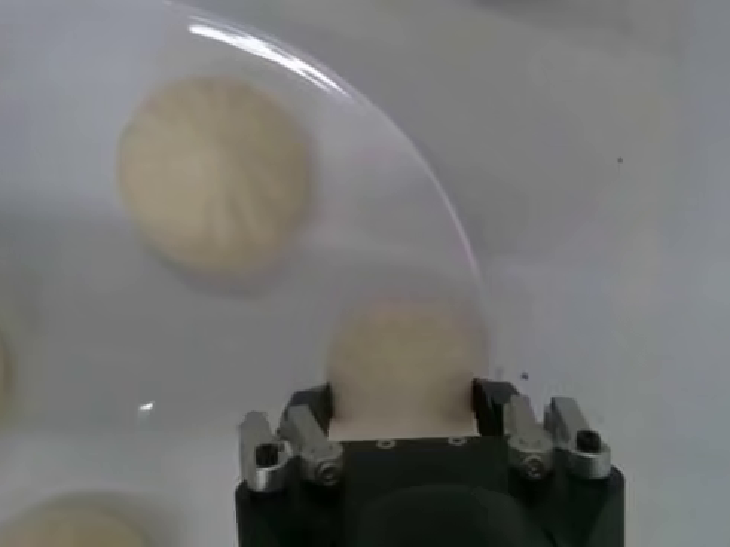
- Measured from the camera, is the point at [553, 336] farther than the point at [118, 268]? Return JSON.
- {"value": true}
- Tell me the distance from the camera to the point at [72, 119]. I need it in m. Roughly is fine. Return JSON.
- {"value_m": 0.21}
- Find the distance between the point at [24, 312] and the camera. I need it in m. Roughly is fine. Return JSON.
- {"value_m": 0.21}
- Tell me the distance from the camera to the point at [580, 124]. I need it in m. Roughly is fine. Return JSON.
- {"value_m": 0.30}
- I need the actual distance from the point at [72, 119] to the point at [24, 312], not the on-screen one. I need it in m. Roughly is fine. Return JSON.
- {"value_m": 0.08}
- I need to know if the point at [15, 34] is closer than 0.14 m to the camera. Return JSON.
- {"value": false}
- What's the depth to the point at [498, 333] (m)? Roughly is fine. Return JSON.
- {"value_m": 0.28}
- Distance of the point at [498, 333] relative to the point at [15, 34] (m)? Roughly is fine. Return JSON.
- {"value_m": 0.26}
